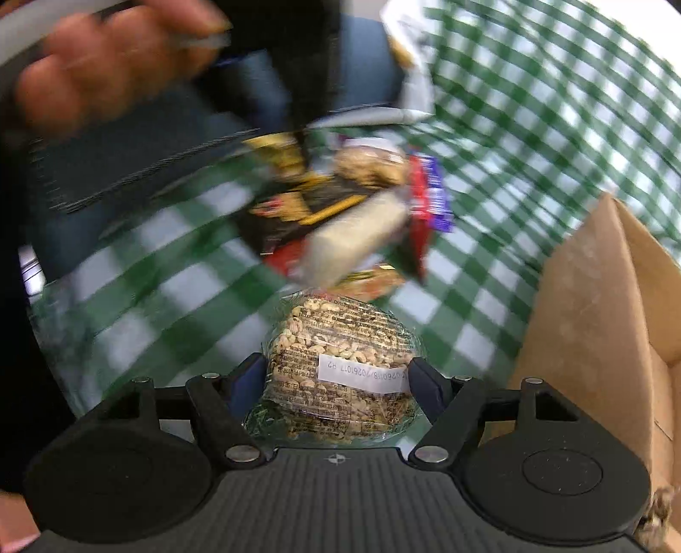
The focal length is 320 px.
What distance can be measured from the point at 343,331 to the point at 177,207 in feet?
0.640

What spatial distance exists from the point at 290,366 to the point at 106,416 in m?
0.072

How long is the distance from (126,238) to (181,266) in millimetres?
52

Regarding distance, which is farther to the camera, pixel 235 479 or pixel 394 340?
pixel 394 340

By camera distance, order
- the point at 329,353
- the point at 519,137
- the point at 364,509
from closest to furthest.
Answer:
1. the point at 364,509
2. the point at 329,353
3. the point at 519,137

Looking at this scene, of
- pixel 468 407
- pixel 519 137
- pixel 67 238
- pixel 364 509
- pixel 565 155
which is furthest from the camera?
pixel 519 137

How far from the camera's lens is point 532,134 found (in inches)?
14.21

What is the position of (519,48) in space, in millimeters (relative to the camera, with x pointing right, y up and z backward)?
(255, 327, -315)

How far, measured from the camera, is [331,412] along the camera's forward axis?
4.52 inches

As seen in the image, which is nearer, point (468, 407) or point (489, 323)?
point (468, 407)

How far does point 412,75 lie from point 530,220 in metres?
0.271

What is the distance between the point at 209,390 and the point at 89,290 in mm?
184

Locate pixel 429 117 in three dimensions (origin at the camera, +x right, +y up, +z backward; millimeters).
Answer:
(137, 245, -435)

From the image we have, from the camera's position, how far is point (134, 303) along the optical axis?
0.667ft

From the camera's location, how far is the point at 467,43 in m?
0.352

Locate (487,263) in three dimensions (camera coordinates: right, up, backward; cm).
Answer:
(16.7, 1.6, -33.9)

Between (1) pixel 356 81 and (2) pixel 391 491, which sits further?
(1) pixel 356 81

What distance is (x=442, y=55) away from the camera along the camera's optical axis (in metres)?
0.373

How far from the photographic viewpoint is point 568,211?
37.6 centimetres

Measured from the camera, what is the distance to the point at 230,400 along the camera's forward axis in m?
0.093

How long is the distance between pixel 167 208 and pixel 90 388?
15.5 centimetres

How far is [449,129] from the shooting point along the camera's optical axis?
43.9 cm

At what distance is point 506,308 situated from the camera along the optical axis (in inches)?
11.81
